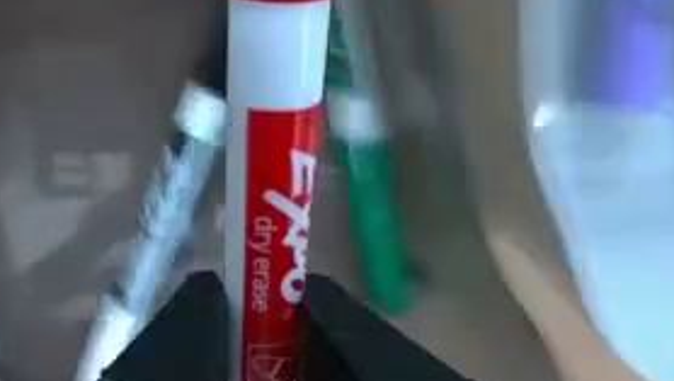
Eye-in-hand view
**The dark bin seen at (x=76, y=57) — depth? Give it in centimeters. Just the number.**
19.1

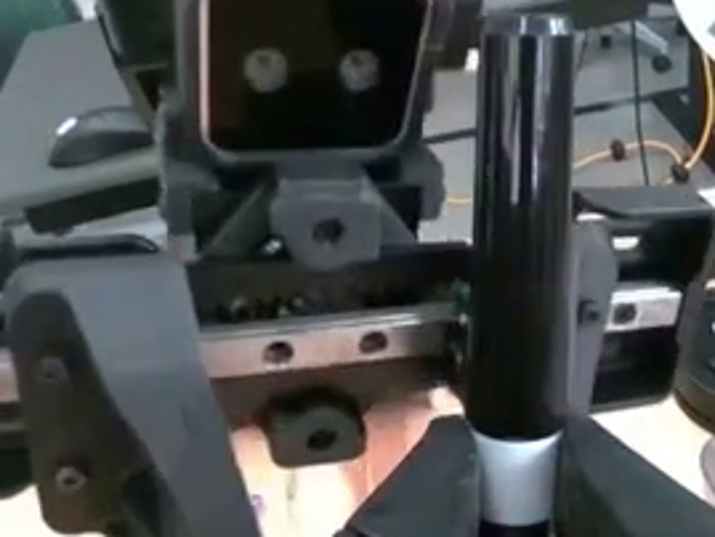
**Point (x=538, y=123) — depth? Give it in centimeters. Just the number.**
8.9

